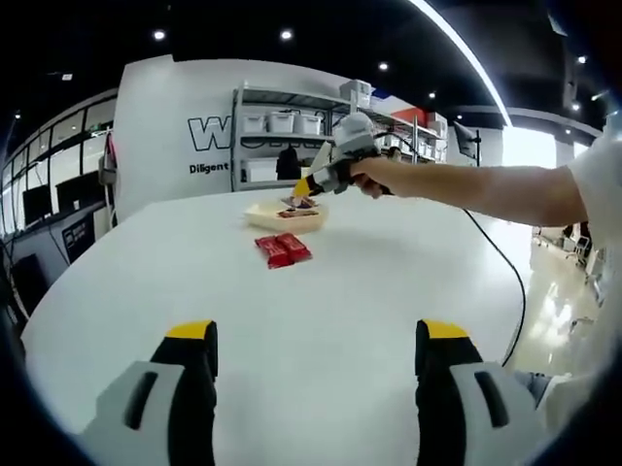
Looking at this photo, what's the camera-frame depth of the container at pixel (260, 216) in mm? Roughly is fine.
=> 463
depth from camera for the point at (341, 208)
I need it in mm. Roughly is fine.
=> 709
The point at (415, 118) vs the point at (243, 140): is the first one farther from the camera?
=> yes
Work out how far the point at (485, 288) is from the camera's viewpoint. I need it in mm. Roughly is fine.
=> 221
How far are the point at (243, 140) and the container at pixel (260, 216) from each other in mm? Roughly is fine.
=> 2083
